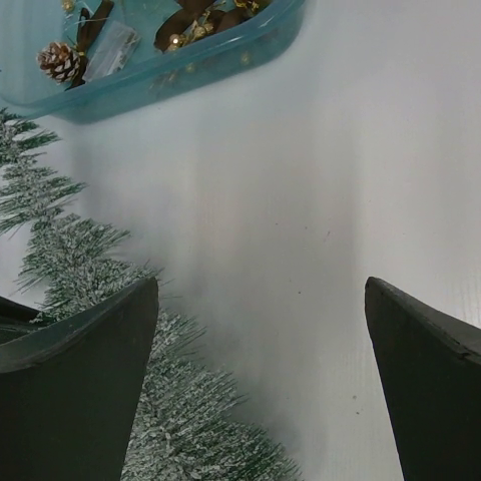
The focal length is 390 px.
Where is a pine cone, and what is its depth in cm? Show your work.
Location: (59, 60)
Opposite edges: (48, 75), (69, 47)
Size in pixels = √((69 - 48)² + (75 - 47)²) = 35 px
Physical size ≈ 4.1 cm
Distance from the camera = focal length × physical size / size in pixels = 390 × 4.1 / 35 = 45.7 cm
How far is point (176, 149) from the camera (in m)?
0.42
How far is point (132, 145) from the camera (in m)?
0.44
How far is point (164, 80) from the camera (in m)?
0.43
